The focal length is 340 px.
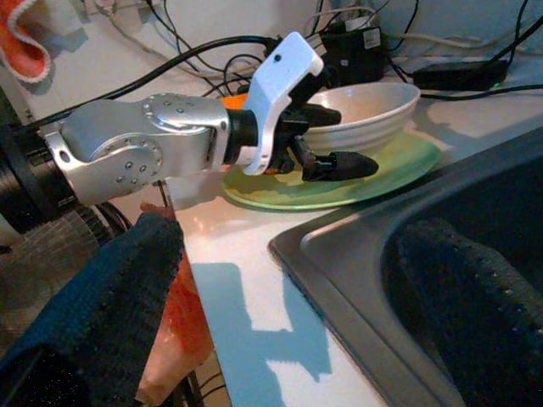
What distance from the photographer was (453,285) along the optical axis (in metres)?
0.078

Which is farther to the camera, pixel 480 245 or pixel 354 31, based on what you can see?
pixel 354 31

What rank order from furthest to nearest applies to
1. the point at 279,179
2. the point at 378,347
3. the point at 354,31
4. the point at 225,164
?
the point at 354,31
the point at 279,179
the point at 225,164
the point at 378,347

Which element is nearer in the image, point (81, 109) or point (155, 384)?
point (81, 109)

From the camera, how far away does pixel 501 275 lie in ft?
0.224

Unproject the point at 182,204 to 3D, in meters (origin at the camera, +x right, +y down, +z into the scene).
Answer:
(-0.110, 0.006, 0.415)

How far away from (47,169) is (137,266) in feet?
0.600

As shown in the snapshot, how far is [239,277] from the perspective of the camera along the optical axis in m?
0.271

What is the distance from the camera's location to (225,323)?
234 mm

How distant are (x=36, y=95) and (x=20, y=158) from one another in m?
0.672

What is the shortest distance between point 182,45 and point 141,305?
82.7 centimetres

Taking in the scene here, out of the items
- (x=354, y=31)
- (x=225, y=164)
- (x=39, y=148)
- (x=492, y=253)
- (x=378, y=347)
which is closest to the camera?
(x=492, y=253)

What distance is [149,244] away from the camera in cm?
8.1

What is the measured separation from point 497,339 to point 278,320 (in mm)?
173

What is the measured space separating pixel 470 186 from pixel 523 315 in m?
0.300

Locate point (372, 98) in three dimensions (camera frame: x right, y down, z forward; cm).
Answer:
(11.9, -12.1, 40.6)

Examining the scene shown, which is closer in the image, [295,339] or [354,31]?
[295,339]

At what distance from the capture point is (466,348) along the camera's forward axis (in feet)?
0.239

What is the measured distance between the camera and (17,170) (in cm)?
20.5

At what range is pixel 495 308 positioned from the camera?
6.5 cm

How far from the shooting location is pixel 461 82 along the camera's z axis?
0.540 m

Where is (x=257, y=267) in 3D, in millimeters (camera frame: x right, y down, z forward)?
(-12, 55, 276)

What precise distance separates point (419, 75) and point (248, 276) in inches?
20.43
